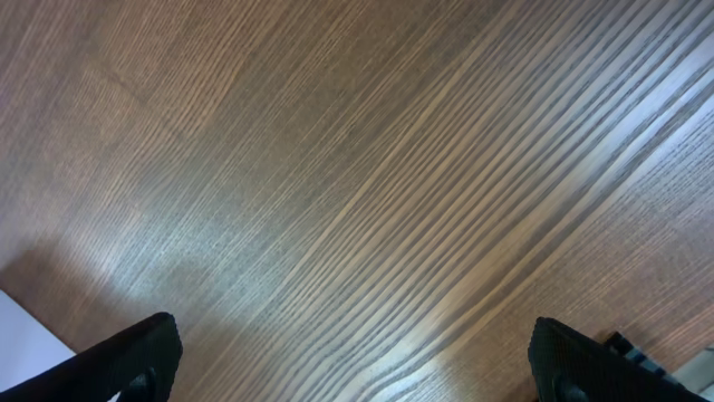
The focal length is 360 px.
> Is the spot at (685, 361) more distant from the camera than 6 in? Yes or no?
yes
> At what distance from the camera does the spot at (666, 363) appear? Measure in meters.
roughly 0.285 m
